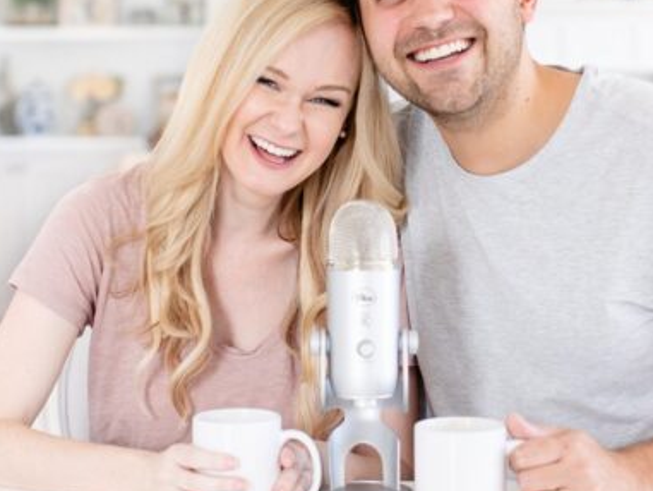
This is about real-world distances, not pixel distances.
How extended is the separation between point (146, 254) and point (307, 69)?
0.93ft

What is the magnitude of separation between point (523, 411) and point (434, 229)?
0.79ft

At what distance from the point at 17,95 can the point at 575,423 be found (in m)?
5.98

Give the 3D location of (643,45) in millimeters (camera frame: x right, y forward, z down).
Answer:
(1534, 6706, -967)

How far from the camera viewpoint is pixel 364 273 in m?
1.24

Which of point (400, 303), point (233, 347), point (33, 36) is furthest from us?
point (33, 36)

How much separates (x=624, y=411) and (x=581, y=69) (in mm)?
426

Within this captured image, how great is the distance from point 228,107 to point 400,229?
262mm

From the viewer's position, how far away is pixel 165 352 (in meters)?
1.65

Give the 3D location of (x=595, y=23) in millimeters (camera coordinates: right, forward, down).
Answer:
(1301, 6712, -1074)

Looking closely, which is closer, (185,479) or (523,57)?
(185,479)

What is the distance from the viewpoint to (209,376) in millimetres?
1676

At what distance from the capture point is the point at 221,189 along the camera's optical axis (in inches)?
69.1

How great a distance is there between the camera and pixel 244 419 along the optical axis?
1272mm

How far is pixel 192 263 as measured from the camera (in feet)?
5.43

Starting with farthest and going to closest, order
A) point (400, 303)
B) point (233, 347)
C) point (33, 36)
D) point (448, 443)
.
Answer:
1. point (33, 36)
2. point (233, 347)
3. point (400, 303)
4. point (448, 443)

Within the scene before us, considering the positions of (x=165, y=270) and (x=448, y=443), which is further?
(x=165, y=270)

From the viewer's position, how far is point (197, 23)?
7.19m

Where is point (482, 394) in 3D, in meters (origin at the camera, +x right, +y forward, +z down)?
(0.18, 1.66, 0.18)

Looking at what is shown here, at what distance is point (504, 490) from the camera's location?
122 cm

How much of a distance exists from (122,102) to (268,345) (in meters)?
5.82

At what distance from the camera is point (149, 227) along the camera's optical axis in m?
1.65

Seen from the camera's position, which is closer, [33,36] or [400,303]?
[400,303]
